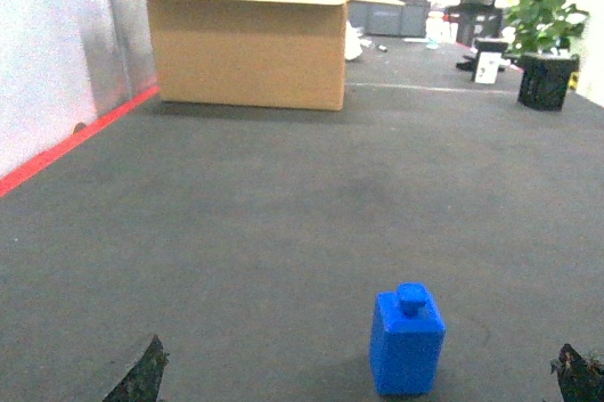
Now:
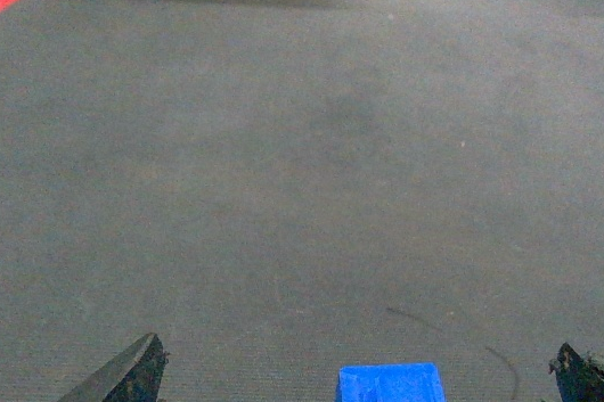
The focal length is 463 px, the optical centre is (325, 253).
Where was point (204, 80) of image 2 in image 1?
[259, 169]
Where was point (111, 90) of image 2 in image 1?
[193, 175]
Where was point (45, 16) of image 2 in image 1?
[136, 130]
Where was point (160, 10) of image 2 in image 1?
[219, 125]
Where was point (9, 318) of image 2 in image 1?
[155, 298]
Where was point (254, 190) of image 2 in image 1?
[304, 233]
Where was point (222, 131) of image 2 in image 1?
[277, 200]
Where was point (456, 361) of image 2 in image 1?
[447, 323]
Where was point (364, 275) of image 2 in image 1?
[384, 279]
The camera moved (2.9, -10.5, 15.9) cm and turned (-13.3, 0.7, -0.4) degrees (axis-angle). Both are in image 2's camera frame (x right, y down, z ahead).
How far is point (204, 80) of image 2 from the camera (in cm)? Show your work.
Same point in image 1: (259, 169)
Lens distortion: small
Without the rotation = (259, 169) rotated by (13.3, -0.7, 0.4) degrees = (249, 50)
Disparity in x = 249 − 204 = 45 px
Pixels from centre = 249 − 325 = -76 px
Depth = (focal length × move right − pixels from centre × move ahead) / disparity = (463 × 2.9 − (-76) × 15.9) / 45 = (1342.7 − (-1208.4)) / 45 = 2551.1 / 45 = 56.7 cm
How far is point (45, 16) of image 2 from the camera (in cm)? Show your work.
Same point in image 1: (136, 130)
Lens distortion: small
Without the rotation = (136, 130) rotated by (13.3, -0.7, 0.4) degrees = (112, 2)
Disparity in x = 112 − 45 = 67 px
Pixels from centre = 112 − 325 = -213 px
Depth = (focal length × move right − pixels from centre × move ahead) / disparity = (463 × 2.9 − (-213) × 15.9) / 67 = (1342.7 − (-3386.7)) / 67 = 4729.4 / 67 = 70.6 cm
